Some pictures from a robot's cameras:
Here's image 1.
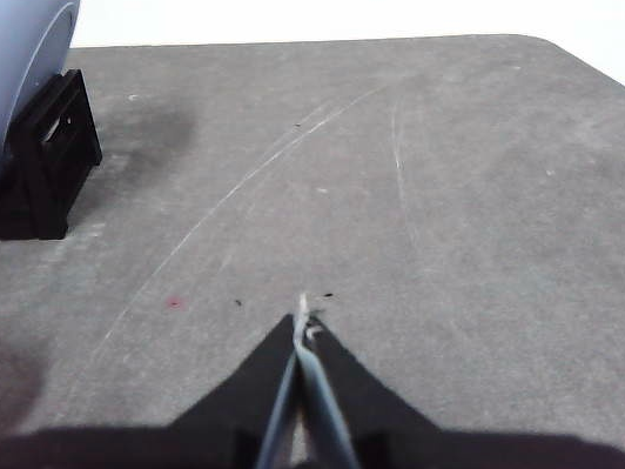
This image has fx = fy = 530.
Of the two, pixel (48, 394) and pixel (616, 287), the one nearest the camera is pixel (48, 394).
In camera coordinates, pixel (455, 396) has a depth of 25.3 cm.
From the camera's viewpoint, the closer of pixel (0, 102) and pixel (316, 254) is pixel (0, 102).
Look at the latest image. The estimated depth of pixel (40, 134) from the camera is 32.4 cm.
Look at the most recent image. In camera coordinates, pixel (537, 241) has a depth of 35.4 cm.
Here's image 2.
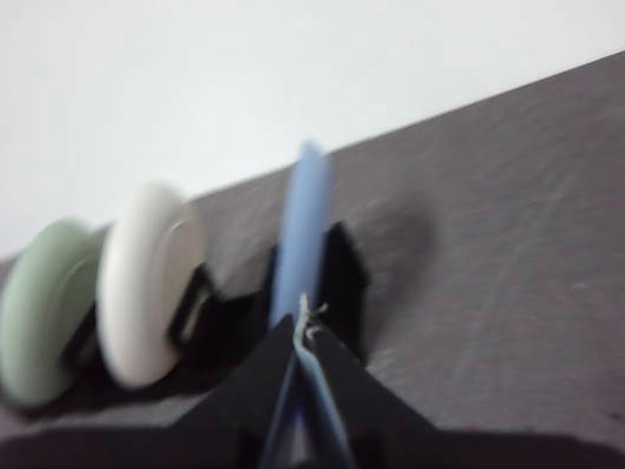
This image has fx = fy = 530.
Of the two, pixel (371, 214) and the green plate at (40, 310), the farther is pixel (371, 214).
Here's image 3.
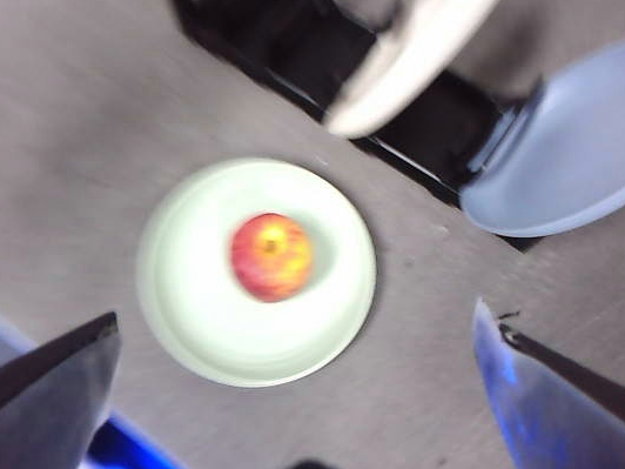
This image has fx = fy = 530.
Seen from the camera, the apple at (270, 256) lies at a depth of 41.2 cm.
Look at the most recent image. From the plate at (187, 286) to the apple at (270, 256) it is 10.0 cm.
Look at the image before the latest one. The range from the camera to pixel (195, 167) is 89.0 cm.
